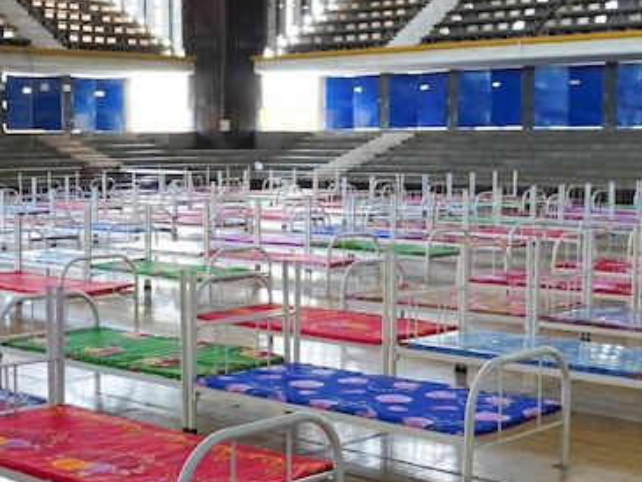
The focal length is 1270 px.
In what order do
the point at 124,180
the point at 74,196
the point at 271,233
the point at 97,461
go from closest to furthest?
the point at 97,461 < the point at 271,233 < the point at 74,196 < the point at 124,180

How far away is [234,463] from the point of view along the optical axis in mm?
4839

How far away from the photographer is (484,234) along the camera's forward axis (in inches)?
607

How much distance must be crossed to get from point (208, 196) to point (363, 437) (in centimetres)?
1268

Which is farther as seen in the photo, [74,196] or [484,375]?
[74,196]

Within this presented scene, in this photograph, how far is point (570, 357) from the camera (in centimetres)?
796

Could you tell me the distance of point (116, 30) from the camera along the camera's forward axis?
33.4 metres

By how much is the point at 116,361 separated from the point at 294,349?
153cm

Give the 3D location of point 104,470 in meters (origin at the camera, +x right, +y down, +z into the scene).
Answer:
(-0.88, 0.94, 5.10)

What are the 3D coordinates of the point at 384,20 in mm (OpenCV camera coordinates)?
(1540, -5519, 32639)

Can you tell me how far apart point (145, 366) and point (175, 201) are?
10567mm

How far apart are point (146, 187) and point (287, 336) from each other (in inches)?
684

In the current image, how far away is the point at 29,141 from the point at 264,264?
17.5m

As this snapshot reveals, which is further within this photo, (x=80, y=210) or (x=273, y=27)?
(x=273, y=27)

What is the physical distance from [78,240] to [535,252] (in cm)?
741

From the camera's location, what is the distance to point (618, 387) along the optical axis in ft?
29.2

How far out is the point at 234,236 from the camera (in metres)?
16.3

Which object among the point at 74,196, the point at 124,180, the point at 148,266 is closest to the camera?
the point at 148,266

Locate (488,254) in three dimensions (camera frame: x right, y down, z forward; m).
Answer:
(2.16, 0.18, 17.05)

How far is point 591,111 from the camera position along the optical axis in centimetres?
2939

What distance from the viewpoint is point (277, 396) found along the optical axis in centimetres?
664

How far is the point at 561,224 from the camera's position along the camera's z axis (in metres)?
16.7

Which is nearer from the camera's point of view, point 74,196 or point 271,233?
point 271,233
